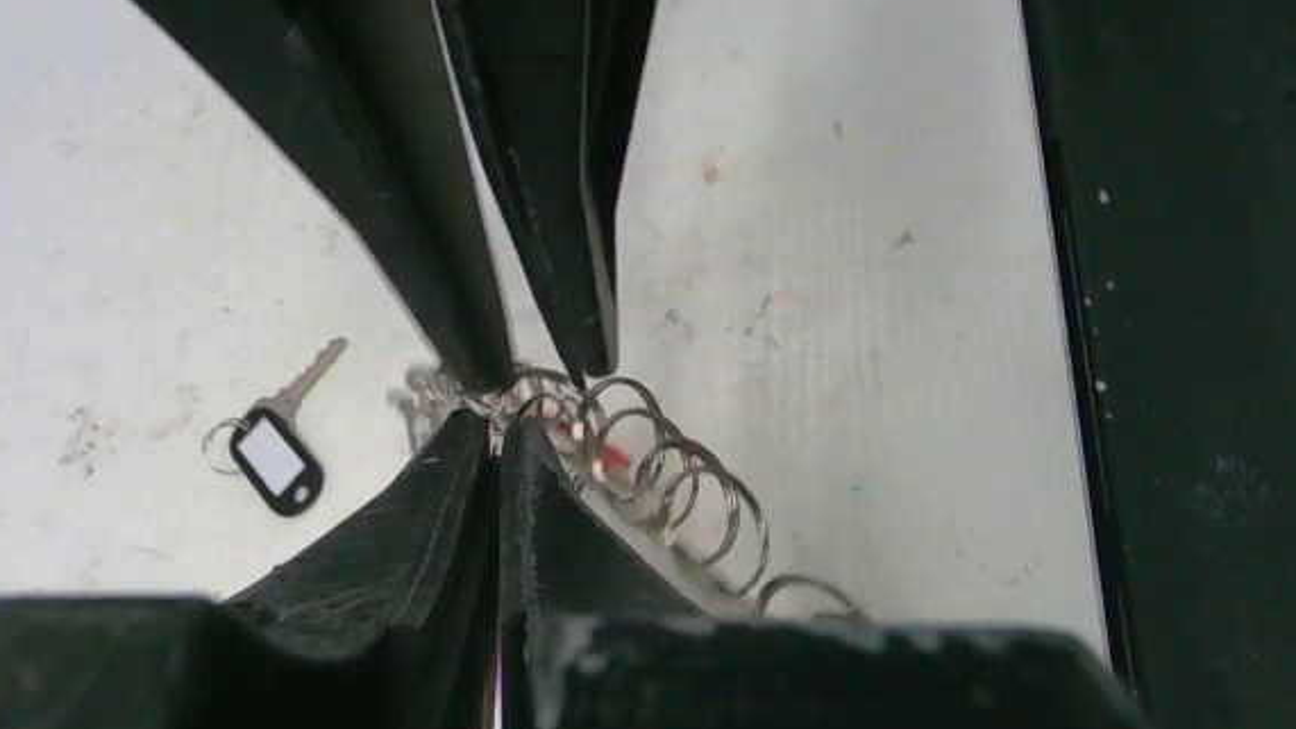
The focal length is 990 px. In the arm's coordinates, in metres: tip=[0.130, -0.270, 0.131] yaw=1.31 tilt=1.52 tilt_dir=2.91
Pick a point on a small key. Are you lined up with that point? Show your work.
Small key: at (273, 457)
Where the gripper would land if it went straight down: (717, 663)
Error right in the image ≈ -0.147 m
Error up in the image ≈ 0.084 m
Image right, in the arm's axes = (cos(yaw), sin(yaw)) = (cos(1.31), sin(1.31)) = (0.258, 0.966)
Image up, in the arm's axes = (-sin(yaw), cos(yaw)) = (-0.966, 0.258)
Move = error right * image right + error up * image up = -0.147 * (0.258, 0.966) + 0.084 * (-0.966, 0.258) = (-0.119, -0.120) m
New position = tip + move = (0.130, -0.270) + (-0.119, -0.120) = (0.011, -0.390) m
Distance to move = sqrt((-0.119)^2 + (-0.120)^2) = 0.169 m
Lined up (within 0.02 m)? 0.169 >= 0.02, so no
